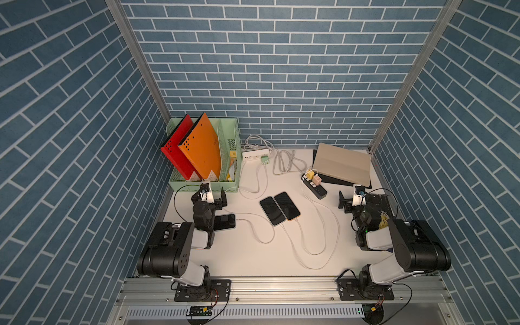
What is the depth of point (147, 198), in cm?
91.6
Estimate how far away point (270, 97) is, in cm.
100.6
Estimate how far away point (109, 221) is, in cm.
70.0
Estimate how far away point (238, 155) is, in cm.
113.1
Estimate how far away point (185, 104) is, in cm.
103.4
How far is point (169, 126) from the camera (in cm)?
97.1
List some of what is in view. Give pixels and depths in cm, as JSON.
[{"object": "green file organizer", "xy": [172, 124], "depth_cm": 100.2}, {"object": "red folder", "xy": [171, 148], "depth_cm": 84.0}]
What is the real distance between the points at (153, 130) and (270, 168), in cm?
62.5
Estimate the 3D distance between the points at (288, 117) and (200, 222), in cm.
70.3
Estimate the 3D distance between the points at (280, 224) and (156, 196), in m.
0.63
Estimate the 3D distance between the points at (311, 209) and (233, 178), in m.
0.43
